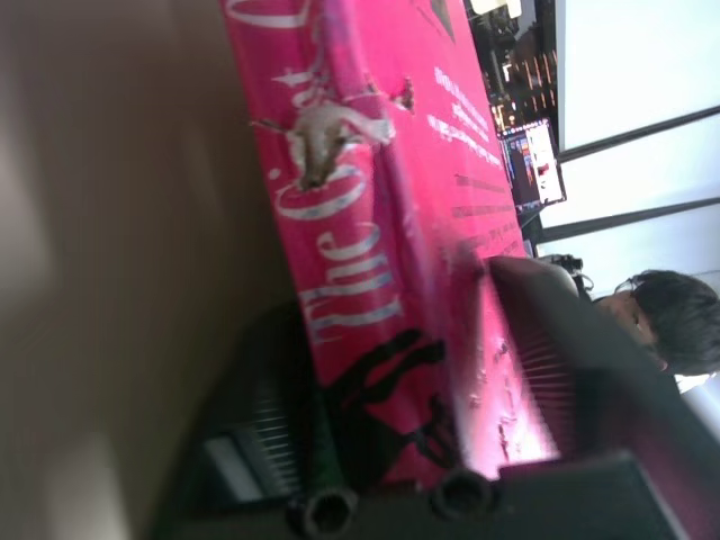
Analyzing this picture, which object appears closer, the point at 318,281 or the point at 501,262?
the point at 318,281

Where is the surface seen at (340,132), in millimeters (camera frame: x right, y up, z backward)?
(-3, 20, -64)

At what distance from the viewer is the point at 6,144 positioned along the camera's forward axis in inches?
2.85

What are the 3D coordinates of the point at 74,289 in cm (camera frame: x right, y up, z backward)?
(-5.2, -0.3, -8.0)

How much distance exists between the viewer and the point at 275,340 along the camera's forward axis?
7.5 cm

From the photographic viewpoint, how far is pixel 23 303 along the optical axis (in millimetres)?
72

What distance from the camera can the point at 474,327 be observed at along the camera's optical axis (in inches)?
3.67

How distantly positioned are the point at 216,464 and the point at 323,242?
4.0cm

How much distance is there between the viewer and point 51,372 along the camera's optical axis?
7.5 cm

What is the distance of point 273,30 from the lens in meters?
0.064

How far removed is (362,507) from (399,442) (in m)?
0.014

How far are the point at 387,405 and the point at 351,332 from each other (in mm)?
13

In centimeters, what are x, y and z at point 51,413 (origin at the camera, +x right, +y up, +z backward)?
(-5.3, -2.4, -7.4)

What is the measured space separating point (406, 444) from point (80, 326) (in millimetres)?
62

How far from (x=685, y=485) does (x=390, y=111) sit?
6.9cm

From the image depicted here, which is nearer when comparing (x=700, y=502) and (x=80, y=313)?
(x=700, y=502)

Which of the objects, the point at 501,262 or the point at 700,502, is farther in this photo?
the point at 501,262

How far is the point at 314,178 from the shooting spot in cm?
6.4

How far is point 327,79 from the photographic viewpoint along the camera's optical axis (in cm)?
6.4

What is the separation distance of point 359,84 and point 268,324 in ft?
0.141

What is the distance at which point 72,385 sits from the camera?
0.078 meters
